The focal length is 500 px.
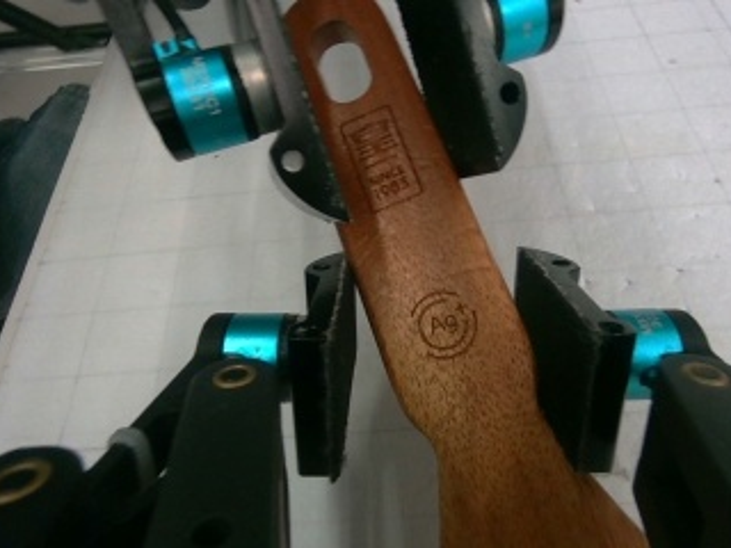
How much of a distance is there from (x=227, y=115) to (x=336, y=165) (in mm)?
27

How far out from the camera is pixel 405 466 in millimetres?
117

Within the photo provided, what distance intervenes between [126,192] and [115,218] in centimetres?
1.1

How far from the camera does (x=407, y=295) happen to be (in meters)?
0.087

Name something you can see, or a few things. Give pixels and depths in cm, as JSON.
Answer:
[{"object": "handle", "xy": [439, 332], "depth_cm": 8.5}]

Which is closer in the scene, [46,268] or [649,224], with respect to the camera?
[649,224]

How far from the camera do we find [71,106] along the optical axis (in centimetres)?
27.6

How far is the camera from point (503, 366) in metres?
0.075

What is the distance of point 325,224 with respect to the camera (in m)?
0.155

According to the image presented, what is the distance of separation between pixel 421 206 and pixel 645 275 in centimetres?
8.0

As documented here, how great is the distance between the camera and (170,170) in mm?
176

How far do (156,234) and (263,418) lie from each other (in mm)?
121

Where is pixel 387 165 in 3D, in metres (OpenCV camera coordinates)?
(0.004, -0.021, 0.094)

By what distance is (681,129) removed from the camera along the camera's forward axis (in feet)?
0.515

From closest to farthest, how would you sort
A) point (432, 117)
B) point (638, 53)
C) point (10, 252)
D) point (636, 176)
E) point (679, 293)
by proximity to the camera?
1. point (432, 117)
2. point (679, 293)
3. point (636, 176)
4. point (638, 53)
5. point (10, 252)

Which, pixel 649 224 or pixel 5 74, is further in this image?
pixel 5 74

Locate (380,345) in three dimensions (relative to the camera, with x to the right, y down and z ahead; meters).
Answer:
(0.003, 0.012, 0.086)

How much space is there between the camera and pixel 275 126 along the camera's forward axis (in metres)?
0.078
